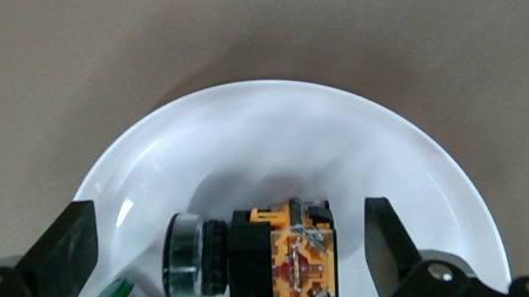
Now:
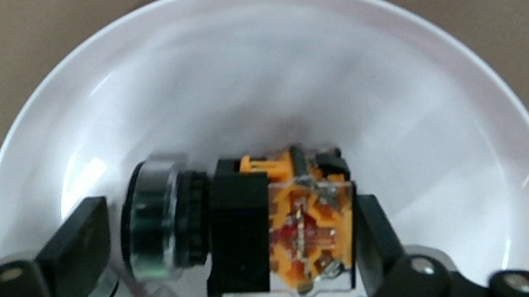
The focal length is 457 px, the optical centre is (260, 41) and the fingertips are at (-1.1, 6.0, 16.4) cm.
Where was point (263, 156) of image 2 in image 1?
[268, 208]
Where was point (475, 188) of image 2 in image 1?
[435, 229]
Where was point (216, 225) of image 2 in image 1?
[233, 262]
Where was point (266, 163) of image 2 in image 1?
[270, 214]
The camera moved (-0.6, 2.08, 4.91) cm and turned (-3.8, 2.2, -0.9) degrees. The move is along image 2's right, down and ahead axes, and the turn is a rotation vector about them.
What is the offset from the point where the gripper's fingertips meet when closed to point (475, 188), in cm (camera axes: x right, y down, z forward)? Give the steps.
Match in image 1: (435, 229)
Lens distortion: small
With the camera's turn undone = (435, 229) rotated by (3.8, -2.2, 0.9) degrees = (409, 195)
Parallax in x = 409 - 475 = -66 px
Pixels from centre = 409 - 260 = 149 px
Depth = (focal length · move right - pixels from centre · move ahead) / parallax = (457 · (-0.6) - 149 · 4.91) / (-66) = (-274.2 - 731.59) / (-66) = -1005.79 / (-66) = 15.2 cm
Right of the camera = (x - centre x) · depth / focal length = (475 - 260) · 15.2 / 457 = 7.2 cm
Down from the camera = (y - centre y) · depth / focal length = (188 - 41) · 15.2 / 457 = 4.9 cm
Offset = (right, down, depth) - fingertips = (7.2, 4.9, 15.2) - (-1.1, 6.0, 16.4) = (8.3, -1.1, -1.2) cm
Between the fingers? no
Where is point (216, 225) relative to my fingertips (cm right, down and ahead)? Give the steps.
Match in image 1: (233, 262)
Lens distortion: small
With the camera's turn undone = (233, 262) rotated by (3.8, -2.2, 0.9) degrees = (213, 226)
Parallax in x = 213 - 216 = -3 px, too small to triangulate
Depth ≈ 13.3 cm
Right of the camera = (x - centre x) · depth / focal length = (216 - 260) · 13.3 / 457 = -1.3 cm
Down from the camera = (y - centre y) · depth / focal length = (225 - 41) · 13.3 / 457 = 5.4 cm
Offset = (right, down, depth) - fingertips = (-1.3, 5.4, 13.3) - (-1.1, 6.0, 16.4) = (-0.2, -0.6, -3.1) cm
Between the fingers? maybe
